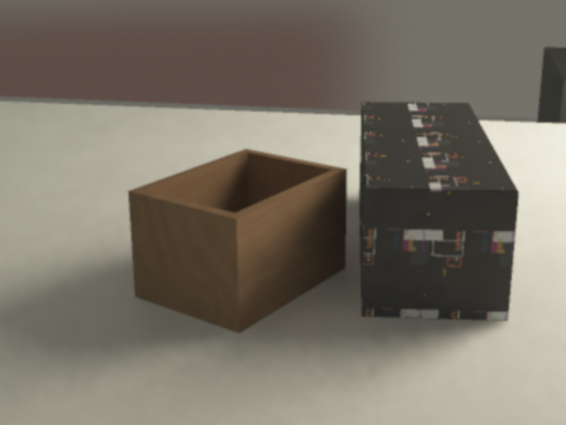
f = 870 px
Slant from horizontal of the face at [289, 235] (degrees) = 90°
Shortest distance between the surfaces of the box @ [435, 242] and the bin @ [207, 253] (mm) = 11 millimeters
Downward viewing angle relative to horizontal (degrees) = 20°
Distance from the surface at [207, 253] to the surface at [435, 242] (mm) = 141 millimeters
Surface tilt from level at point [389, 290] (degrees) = 90°
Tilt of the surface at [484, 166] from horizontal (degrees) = 0°
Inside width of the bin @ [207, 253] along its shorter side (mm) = 76 millimeters
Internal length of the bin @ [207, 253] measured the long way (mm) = 109 millimeters
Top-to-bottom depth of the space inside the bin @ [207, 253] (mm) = 68 millimeters
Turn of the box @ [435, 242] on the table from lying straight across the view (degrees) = 86°
